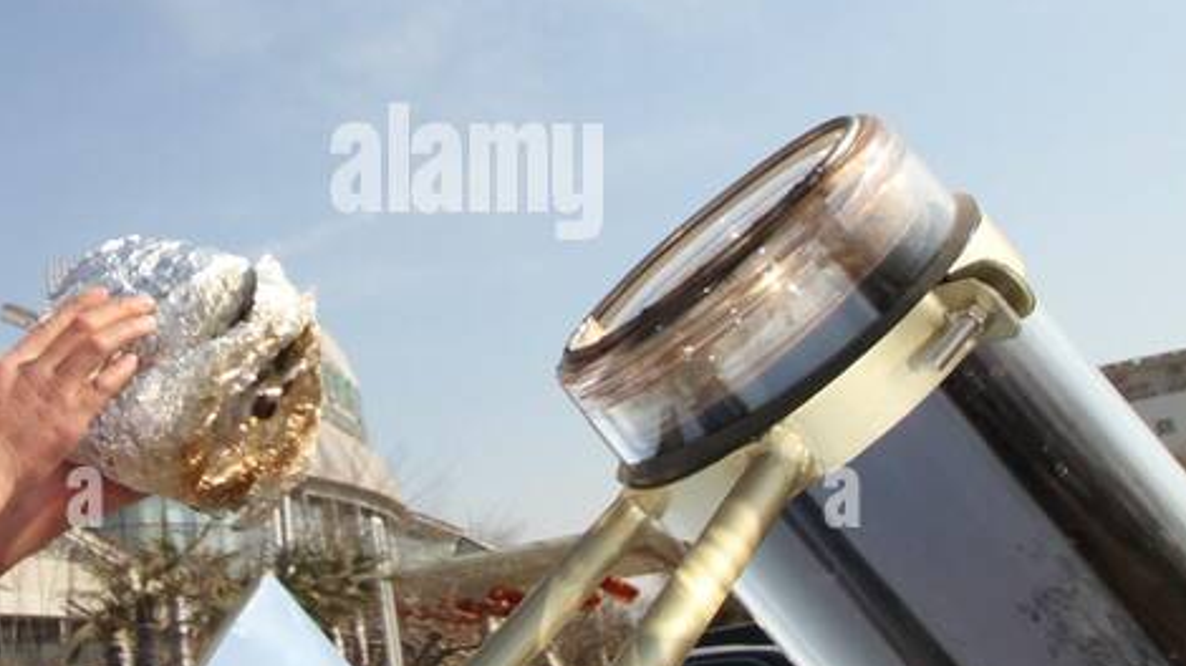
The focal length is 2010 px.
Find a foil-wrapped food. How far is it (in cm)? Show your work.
Pixel: (205, 374)
Endpoints: (157, 240), (258, 513)
Apparent size = √((258 - 157)² + (513 - 240)²) = 291 px
Physical size ≈ 18.5 cm
Distance from the camera = focal length × physical size / apparent size = 2010 × 18.5 / 291 = 127.8 cm
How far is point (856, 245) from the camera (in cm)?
85.5
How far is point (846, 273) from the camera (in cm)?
85.1
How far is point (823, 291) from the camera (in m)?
0.851
